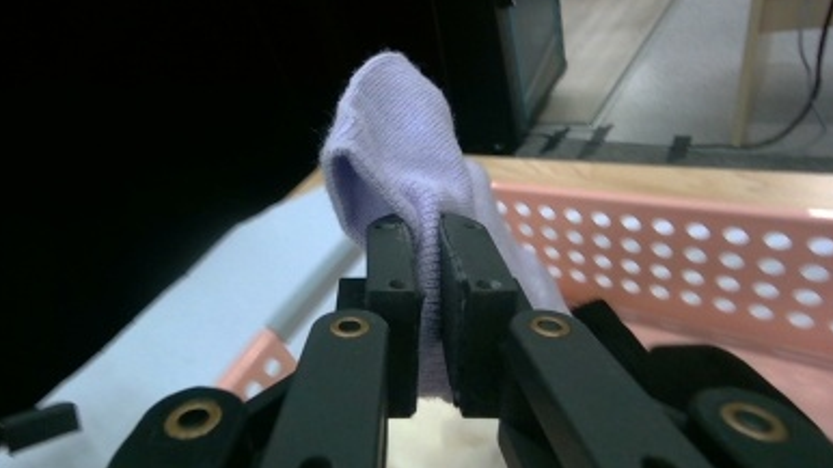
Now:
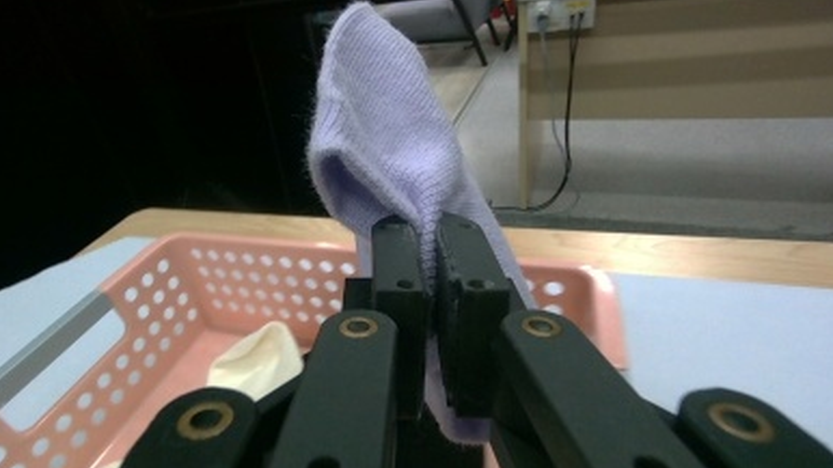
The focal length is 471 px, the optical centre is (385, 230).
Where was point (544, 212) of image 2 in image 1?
[769, 150]
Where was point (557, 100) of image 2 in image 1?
[812, 2]
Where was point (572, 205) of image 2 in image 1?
[814, 141]
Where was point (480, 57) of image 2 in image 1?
out of view
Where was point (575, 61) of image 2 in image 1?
out of view
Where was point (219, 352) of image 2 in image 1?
hidden
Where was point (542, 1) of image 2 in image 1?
out of view
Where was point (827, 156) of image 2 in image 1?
out of view
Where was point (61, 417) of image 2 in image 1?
hidden
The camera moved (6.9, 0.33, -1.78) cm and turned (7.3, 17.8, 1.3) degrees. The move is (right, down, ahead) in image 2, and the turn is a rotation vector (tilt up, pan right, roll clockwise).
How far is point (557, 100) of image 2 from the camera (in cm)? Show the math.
Match in image 1: (812, 2)
Lens distortion: small
Without the rotation = (812, 2) rotated by (-7.3, -17.8, -1.3) degrees = (583, 100)
Parallax in x = 583 − 557 = 26 px
Pixels from centre = 583 − 385 = 198 px
Depth = (focal length × move right − pixels from centre × move ahead) / parallax = (471 × 6.9 − 198 × (-1.78)) / 26 = (3249.9 − (-352.44)) / 26 = 3602.34 / 26 = 138.6 cm
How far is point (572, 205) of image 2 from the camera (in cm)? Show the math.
Match in image 1: (814, 141)
Lens distortion: small
Without the rotation = (814, 141) rotated by (-7.3, -17.8, -1.3) degrees = (595, 207)
Parallax in x = 595 − 572 = 23 px
Pixels from centre = 595 − 385 = 210 px
Depth = (focal length × move right − pixels from centre × move ahead) / parallax = (471 × 6.9 − 210 × (-1.78)) / 23 = (3249.9 − (-373.8)) / 23 = 3623.7 / 23 = 157.6 cm
